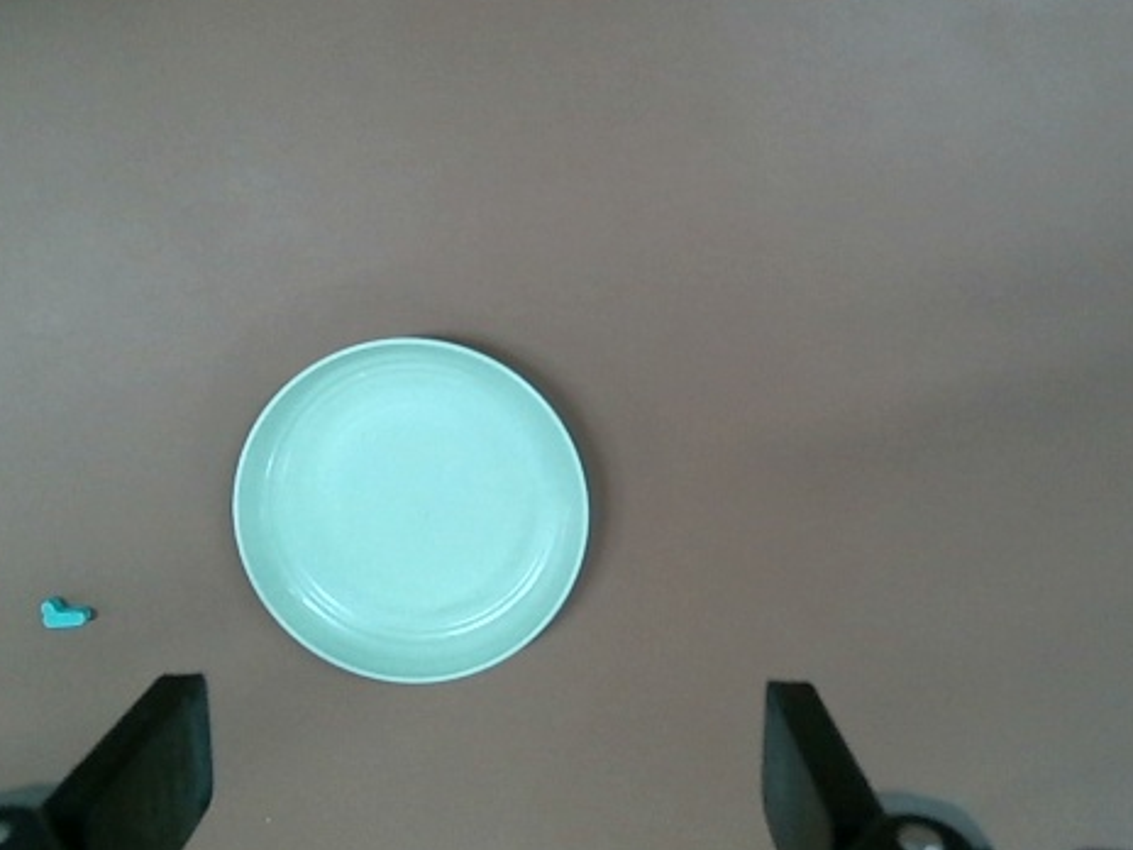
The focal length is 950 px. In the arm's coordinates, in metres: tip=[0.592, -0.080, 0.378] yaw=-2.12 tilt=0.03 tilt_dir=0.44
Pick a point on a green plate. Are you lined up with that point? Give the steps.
Green plate: pixel (411, 509)
Going straight down, the gripper lands at: (550, 402)
Gap right in the picture ≈ -0.081 m
Gap up in the picture ≈ -0.065 m
Picture right, in the arm's axes = (cos(yaw), sin(yaw)) = (cos(-2.12), sin(-2.12)) = (-0.522, -0.853)
Picture up, in the arm's axes = (-sin(yaw), cos(yaw)) = (0.853, -0.522)
Move = gap right · picture right + gap up · picture up = -0.081 · (-0.522, -0.853) + (-0.065) · (0.853, -0.522) = (-0.013, 0.103) m
Goal = tip + move = (0.592, -0.080) + (-0.013, 0.103) = (0.579, 0.023) m
Distance to move = √((-0.013)² + 0.103²) = 0.104 m
Lined up (within 0.02 m)? 0.104 ≥ 0.02, so no
